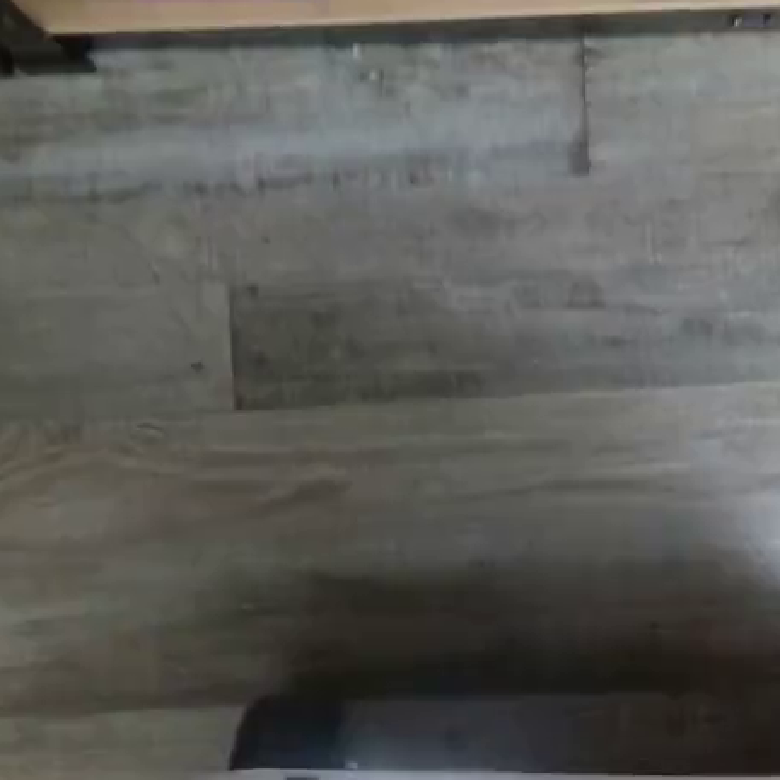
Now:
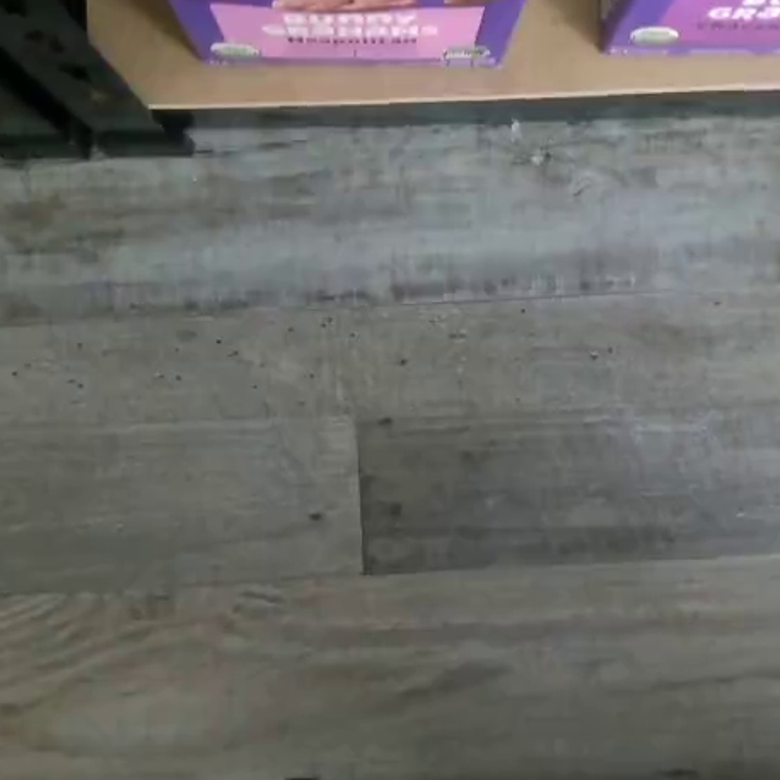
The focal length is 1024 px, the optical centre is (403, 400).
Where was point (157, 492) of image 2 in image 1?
[69, 344]
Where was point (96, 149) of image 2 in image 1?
[17, 68]
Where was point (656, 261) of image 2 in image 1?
[469, 160]
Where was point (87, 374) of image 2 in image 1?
[13, 250]
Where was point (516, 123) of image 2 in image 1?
[356, 46]
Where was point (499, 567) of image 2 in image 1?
[342, 405]
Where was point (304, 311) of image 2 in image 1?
[186, 199]
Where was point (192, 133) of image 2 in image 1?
[92, 56]
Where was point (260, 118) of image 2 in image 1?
[150, 42]
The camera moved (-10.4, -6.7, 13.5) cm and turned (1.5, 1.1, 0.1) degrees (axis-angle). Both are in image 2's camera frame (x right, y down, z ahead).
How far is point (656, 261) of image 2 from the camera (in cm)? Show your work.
Match in image 1: (469, 160)
Lens distortion: small
Without the rotation = (469, 160) rotated by (-1.5, -1.1, -0.1) degrees = (449, 188)
Disparity in x = 449 - 656 = -207 px
Pixels from centre = 449 - 403 = 46 px
Depth = (focal length · move right - pixels from centre · move ahead) / disparity = (1024 · (-10.4) - 46 · 13.5) / (-207) = (-10649.6 - 621) / (-207) = -11270.6 / (-207) = 54.4 cm
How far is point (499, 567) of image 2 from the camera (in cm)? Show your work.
Match in image 1: (342, 405)
Lens distortion: small
Without the rotation = (342, 405) rotated by (-1.5, -1.1, -0.1) degrees = (322, 432)
Disparity in x = 322 - 499 = -177 px
Pixels from centre = 322 - 403 = -81 px
Depth = (focal length · move right - pixels from centre · move ahead) / disparity = (1024 · (-10.4) - (-81) · 13.5) / (-177) = (-10649.6 - (-1093.5)) / (-177) = -9556.1 / (-177) = 54.0 cm
